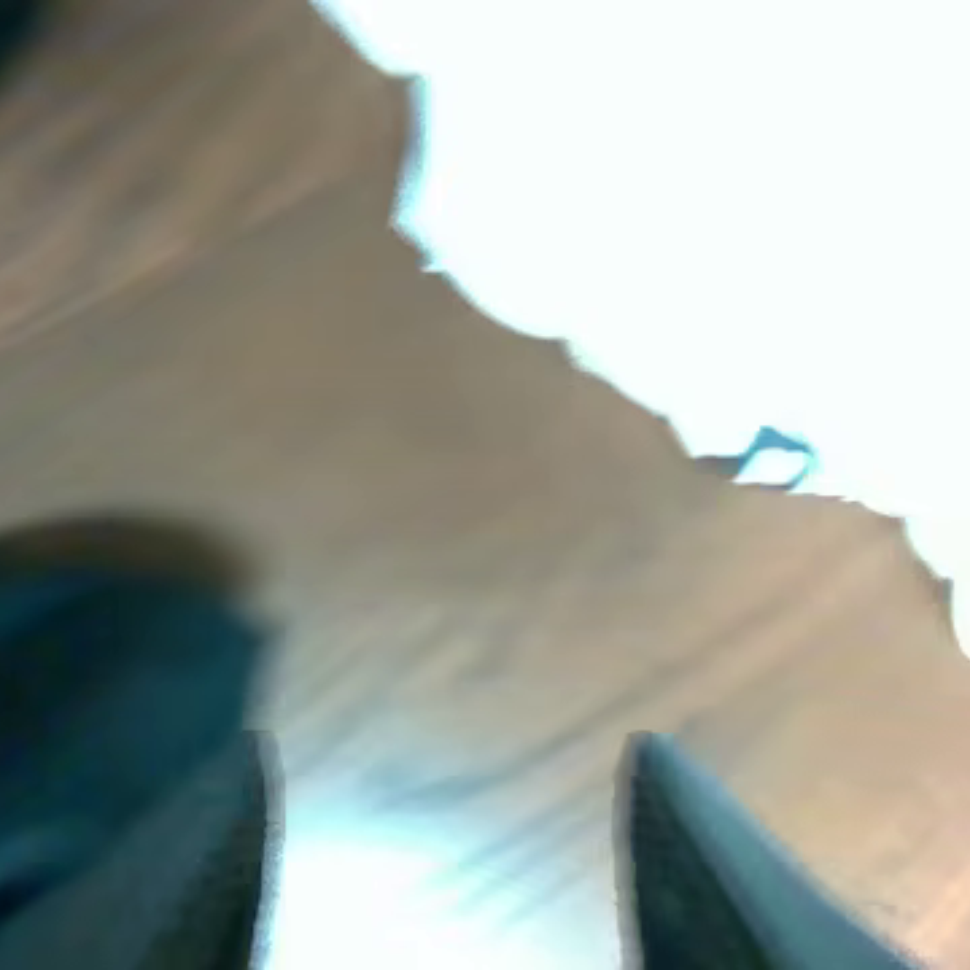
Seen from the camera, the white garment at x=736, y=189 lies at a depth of 34.4cm.
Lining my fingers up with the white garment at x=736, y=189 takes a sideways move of 11.1cm to the right.
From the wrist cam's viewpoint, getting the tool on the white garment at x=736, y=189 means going up.
